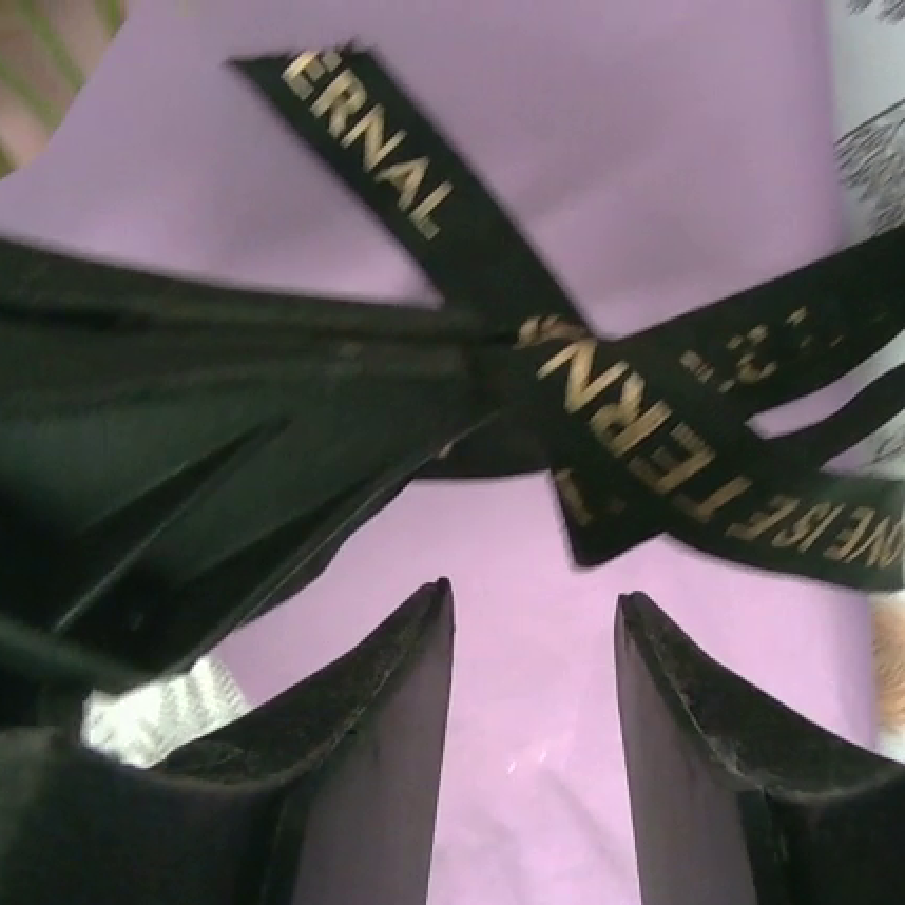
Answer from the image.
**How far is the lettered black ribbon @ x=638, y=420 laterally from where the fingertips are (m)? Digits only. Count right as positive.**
0.016

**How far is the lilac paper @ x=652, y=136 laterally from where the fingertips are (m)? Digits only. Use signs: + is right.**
0.023

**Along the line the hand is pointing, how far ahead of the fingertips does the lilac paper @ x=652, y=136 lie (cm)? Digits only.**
7.7

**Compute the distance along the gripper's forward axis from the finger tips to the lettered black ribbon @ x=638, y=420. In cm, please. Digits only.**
0.6

